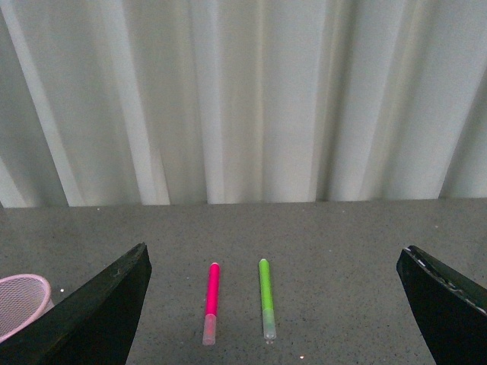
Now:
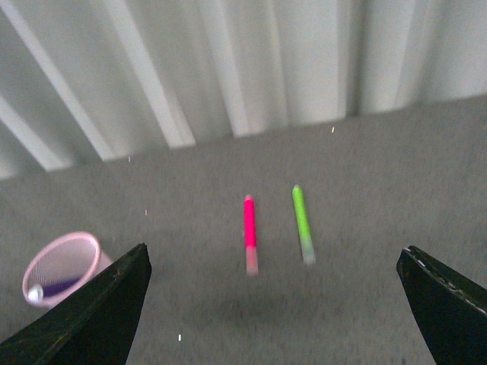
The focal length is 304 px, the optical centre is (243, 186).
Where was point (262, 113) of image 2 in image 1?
[238, 185]
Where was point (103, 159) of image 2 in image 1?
[71, 205]
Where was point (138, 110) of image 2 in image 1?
[118, 163]
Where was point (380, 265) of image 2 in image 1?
[340, 349]
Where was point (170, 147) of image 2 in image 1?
[144, 203]
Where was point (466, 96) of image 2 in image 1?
[420, 198]
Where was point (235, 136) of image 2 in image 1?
[209, 202]
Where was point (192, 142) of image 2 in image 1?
[167, 202]
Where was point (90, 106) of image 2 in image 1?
[73, 150]
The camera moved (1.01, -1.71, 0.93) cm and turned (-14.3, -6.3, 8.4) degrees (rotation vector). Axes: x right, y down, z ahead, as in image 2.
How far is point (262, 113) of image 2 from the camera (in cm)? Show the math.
Same point in image 1: (238, 185)
Lens distortion: small
Corrected for the turn = (238, 185) rotated by (14.3, 6.3, -8.4) degrees = (266, 106)
Shift in y = 106 - 113 = -7 px, too small to triangulate
Depth by eye ≈ 62.9 cm
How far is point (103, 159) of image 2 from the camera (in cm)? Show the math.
Same point in image 1: (71, 205)
Lens distortion: small
Corrected for the turn = (71, 205) rotated by (14.3, 6.3, -8.4) degrees = (111, 151)
Shift in x = 111 - 103 = 8 px, too small to triangulate
Depth by eye ≈ 68.3 cm
